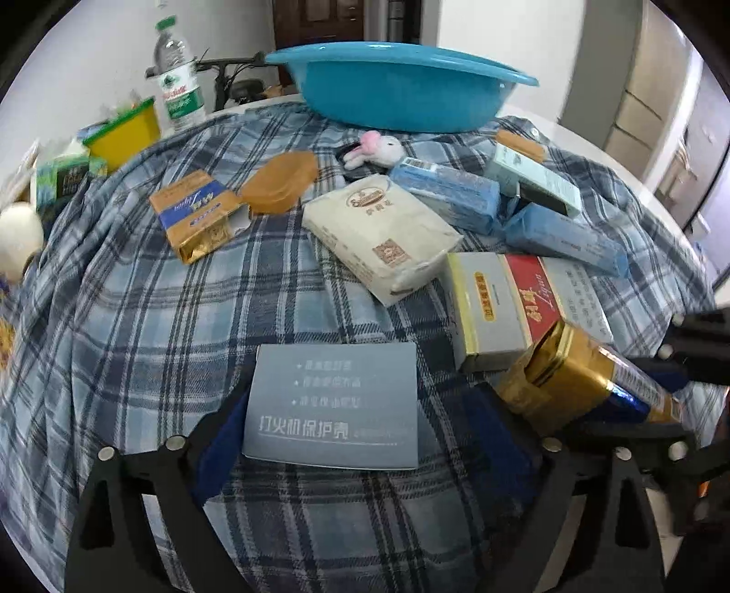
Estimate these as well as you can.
**Question:** What's the distance to pixel (478, 392) from the camera position, in cm? Just the number.
**Answer:** 9.7

**Question:** What's the distance to pixel (306, 325) from the camera position, in cm? Just the number.
**Answer:** 13.6

**Question:** how about pixel (482, 334), is it farther than 20cm from the camera
Write 1 for yes and 0 for no.
**Answer:** 0

**Question:** i need the depth for pixel (539, 109)
In cm, please. Just the number.
**Answer:** 120.4

**Question:** depth of pixel (489, 206)
In cm, please. Just the number.
**Answer:** 16.1

**Question:** Range to pixel (402, 242), in cm? Just the number.
**Answer:** 13.8

**Question:** What distance is pixel (221, 473) from the camera at, in cm? Just the number.
**Answer:** 6.9

**Question:** Checking: how far is pixel (539, 109) from pixel (221, 473), in cm? Just the number.
**Answer:** 212.5

